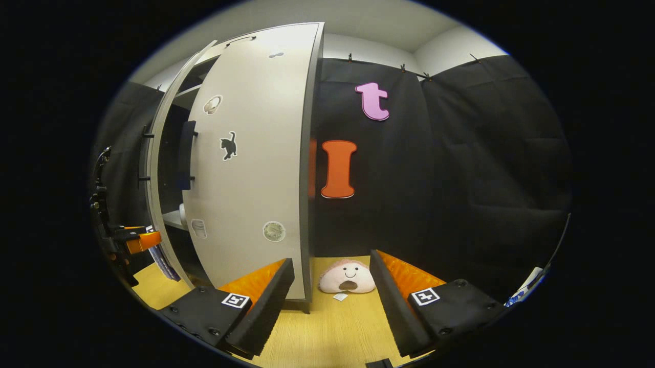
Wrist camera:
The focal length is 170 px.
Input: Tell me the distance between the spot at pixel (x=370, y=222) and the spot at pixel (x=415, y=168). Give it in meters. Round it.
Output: 0.41 meters.
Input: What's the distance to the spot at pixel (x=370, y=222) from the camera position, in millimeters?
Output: 817 millimeters.
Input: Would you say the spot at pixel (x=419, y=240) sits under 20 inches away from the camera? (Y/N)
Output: N.
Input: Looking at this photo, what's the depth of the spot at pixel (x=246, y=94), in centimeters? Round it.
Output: 25 centimeters.
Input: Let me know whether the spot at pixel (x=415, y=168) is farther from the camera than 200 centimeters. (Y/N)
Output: N.
